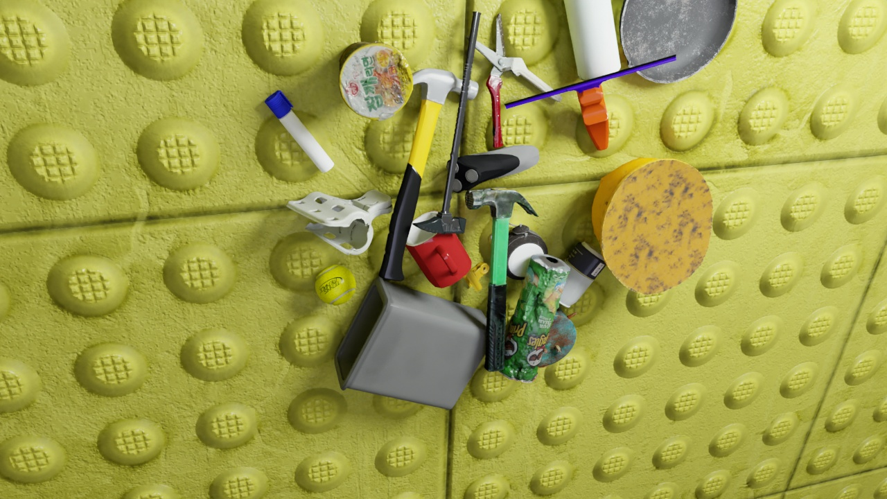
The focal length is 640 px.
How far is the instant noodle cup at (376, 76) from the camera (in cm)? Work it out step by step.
Edge pixels: (376, 42), (376, 119)
Real size across the line of sight ≈ 10.6 cm
Size in pixels = 119 - 42 = 77 px
Distance = focal length · real size / size in pixels = 640 · 10.6 / 77 = 88.1 cm
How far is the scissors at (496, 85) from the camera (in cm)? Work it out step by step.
Edge pixels: (496, 16), (560, 100)
Real size across the line of sight ≈ 16.3 cm
Size in pixels = √((560 - 496)² + (100 - 16)²) = 106 px
Distance = focal length · real size / size in pixels = 640 · 16.3 / 106 = 98.4 cm
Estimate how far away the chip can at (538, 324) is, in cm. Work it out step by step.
Edge pixels: (552, 255), (513, 379)
Real size across the line of sight ≈ 22.6 cm
Size in pixels = √((552 - 513)² + (379 - 255)²) = 130 px
Distance = focal length · real size / size in pixels = 640 · 22.6 / 130 = 111.3 cm
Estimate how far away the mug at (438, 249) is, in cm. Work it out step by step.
Edge pixels: (416, 218), (458, 281)
Real size across the line of sight ≈ 12.3 cm
Size in pixels = √((458 - 416)² + (281 - 218)²) = 76 px
Distance = focal length · real size / size in pixels = 640 · 12.3 / 76 = 103.6 cm
